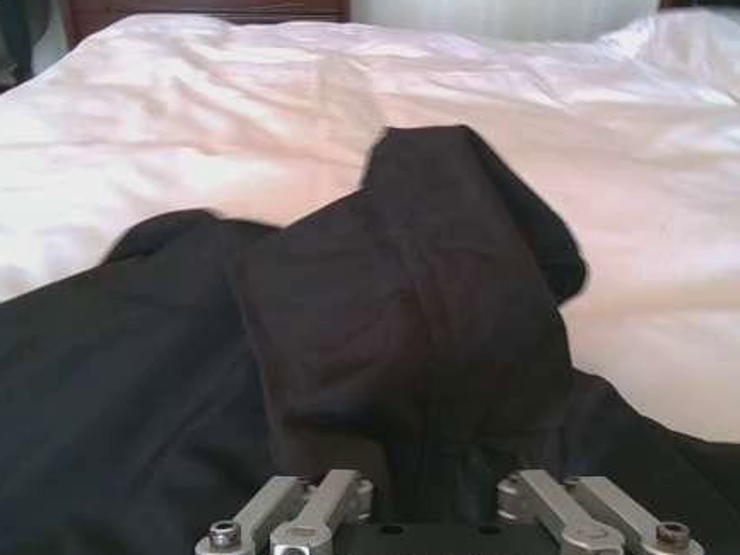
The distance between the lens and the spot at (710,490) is 25 cm.
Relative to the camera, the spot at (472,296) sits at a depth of 22 cm.
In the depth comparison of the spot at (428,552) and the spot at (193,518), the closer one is the spot at (428,552).
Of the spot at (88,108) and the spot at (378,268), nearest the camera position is the spot at (378,268).
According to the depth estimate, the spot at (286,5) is 280 cm from the camera.
